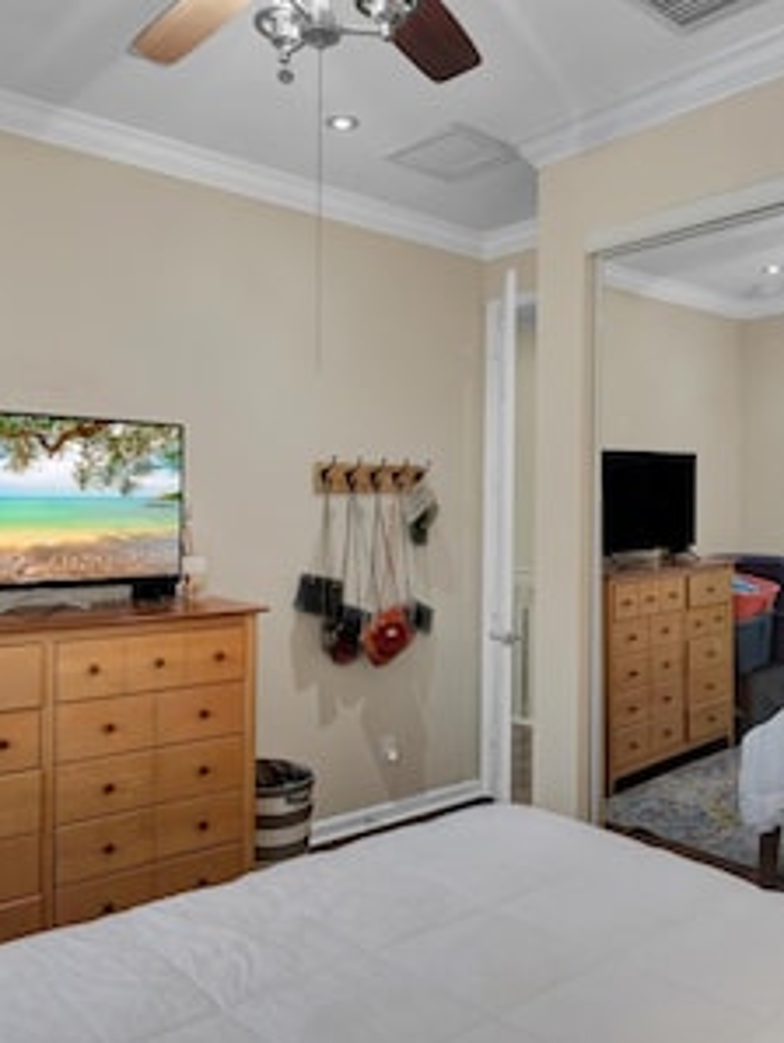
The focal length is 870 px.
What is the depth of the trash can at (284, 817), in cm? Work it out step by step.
Edges: (283, 758), (283, 860)
True size ≈ 36.7 cm
Apparent size = 860 - 758 = 102 px
Distance = focal length · true size / apparent size = 870 · 36.7 / 102 = 313.0 cm
